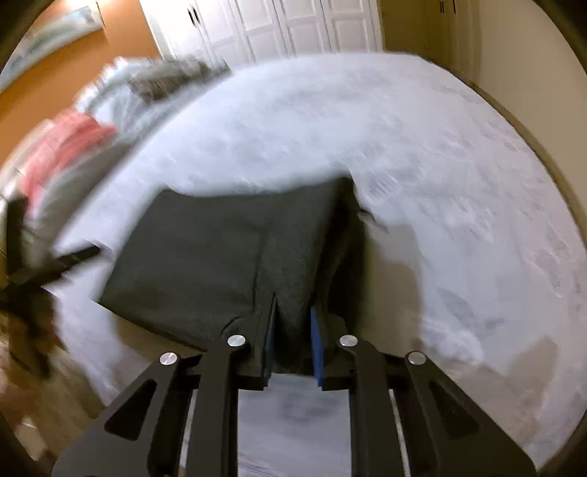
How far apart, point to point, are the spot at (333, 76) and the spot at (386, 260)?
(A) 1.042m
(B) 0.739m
(B) 0.739m
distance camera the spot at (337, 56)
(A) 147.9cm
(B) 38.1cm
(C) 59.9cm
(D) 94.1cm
(D) 94.1cm
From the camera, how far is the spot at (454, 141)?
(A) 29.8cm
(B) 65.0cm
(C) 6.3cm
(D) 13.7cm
(A) 29.8cm
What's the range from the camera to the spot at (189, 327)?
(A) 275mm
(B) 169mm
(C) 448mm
(B) 169mm
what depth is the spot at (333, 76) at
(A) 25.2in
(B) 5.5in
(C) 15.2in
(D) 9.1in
(A) 25.2in
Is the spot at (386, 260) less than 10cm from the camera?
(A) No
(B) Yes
(A) No
